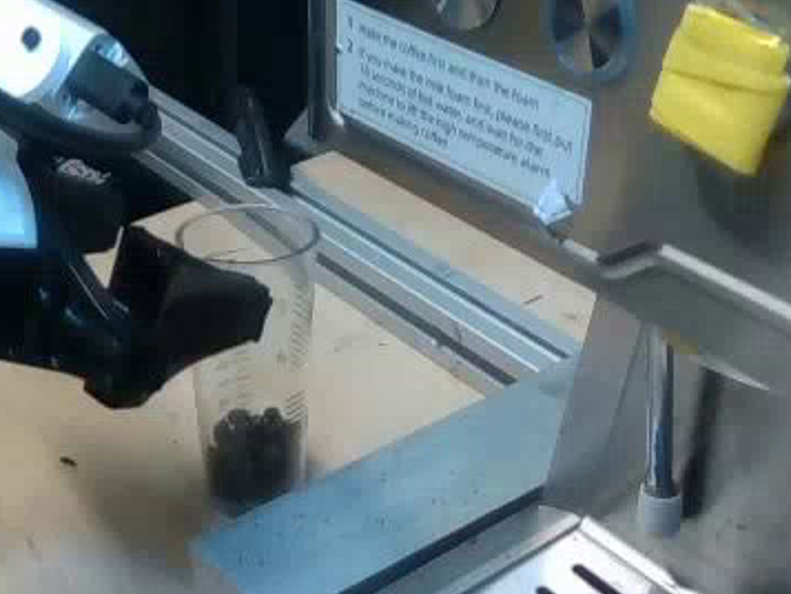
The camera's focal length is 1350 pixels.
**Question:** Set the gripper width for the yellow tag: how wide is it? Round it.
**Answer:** 2 cm.

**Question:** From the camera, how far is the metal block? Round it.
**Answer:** 46 cm.

